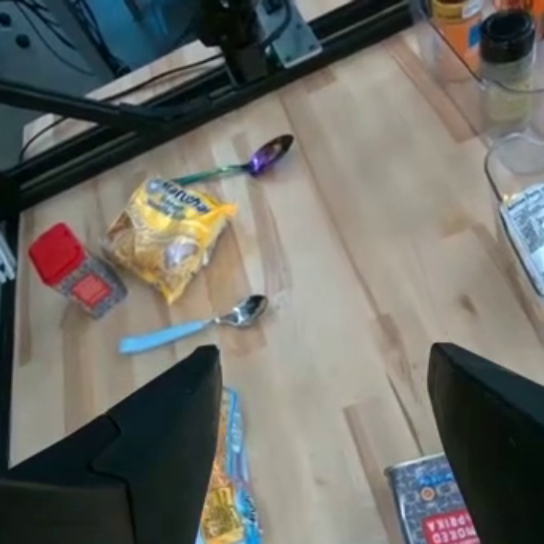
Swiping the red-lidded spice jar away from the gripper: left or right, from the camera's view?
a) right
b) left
b) left

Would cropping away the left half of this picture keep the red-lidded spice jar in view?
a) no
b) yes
a) no

